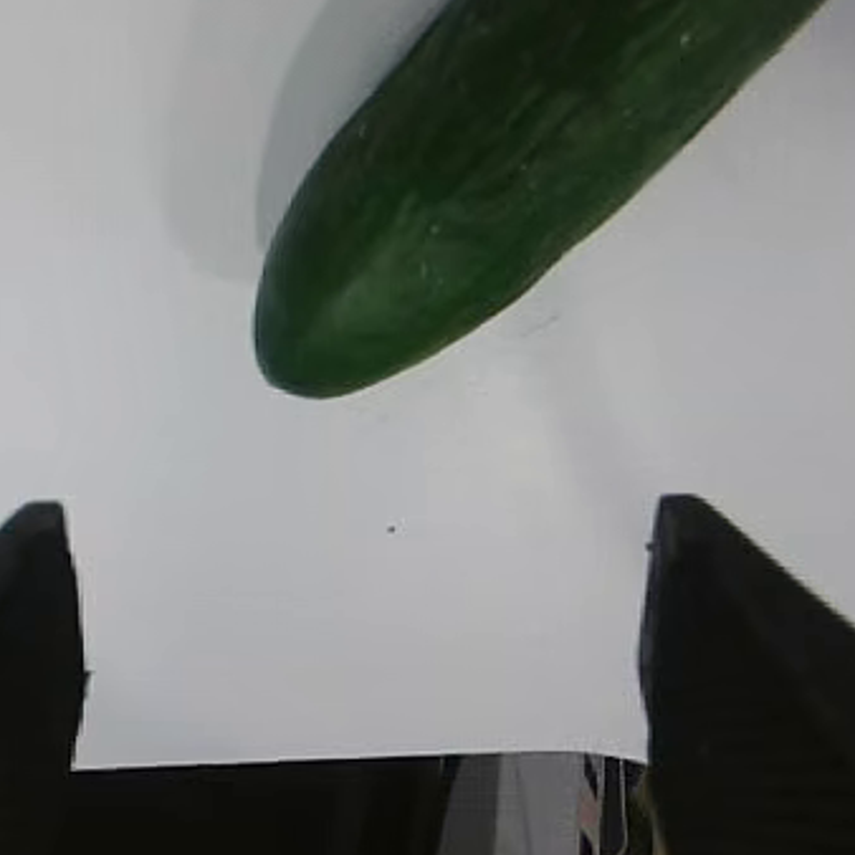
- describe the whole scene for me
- A wrist or gripper camera looks at a white surface with a green cucumber running from the middle up out of the top of the frame. The black gripper fingers are open on either side, with nothing held between them. Past the white surface's edge at the bottom, it's mostly dark with some grey and a reddish striped bit.
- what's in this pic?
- A dark green cucumber lies on a plain white surface, with two black gripper fingers at the lower left and right.
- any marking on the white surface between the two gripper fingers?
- A small dark speck
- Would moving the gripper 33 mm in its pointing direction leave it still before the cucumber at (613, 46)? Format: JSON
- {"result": true}
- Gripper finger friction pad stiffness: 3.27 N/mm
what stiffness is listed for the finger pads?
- 3.27 N/mm
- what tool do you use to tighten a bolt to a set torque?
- A torque wrench
